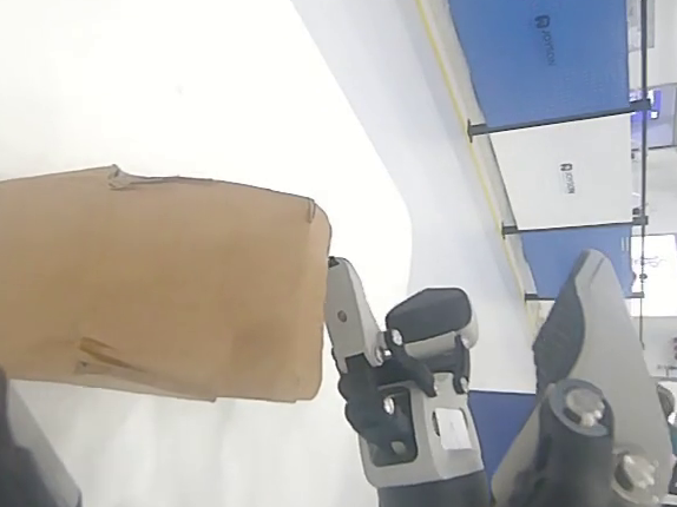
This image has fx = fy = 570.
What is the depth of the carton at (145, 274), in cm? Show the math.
Physical size ≈ 7.6 cm
Edges: (132, 391), (157, 178)
Size in the image = √((157 - 132)² + (391 - 178)²) = 214 px
Depth = focal length × physical size / size in the image = 570 × 7.6 / 214 = 20.2 cm
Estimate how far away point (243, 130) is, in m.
0.44
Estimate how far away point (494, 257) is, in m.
4.63
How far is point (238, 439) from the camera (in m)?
0.40
